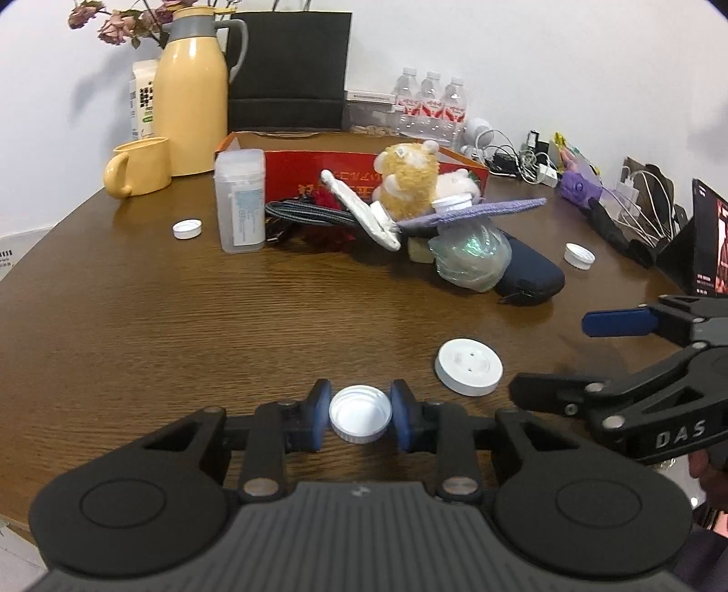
Input: closer to camera: the white bottle cap at (361, 419) or the wooden table at (182, 328)?
Output: the white bottle cap
Input: What's the depth to the surface at (209, 37) in centimetres?
Output: 39.5 cm
Input: What's the z-distance of the surface at (234, 574) from the camera in centimetres?
Output: 3.6 cm
Input: What's the depth of the surface at (548, 287) in this frame in centimetres?
Output: 25.8 cm
Input: Which object, the surface at (503, 55) or the surface at (430, 243), has more distance to the camera?
Output: the surface at (503, 55)
Input: Which is the far one, the surface at (383, 342) or the surface at (637, 447)?
Output: the surface at (383, 342)
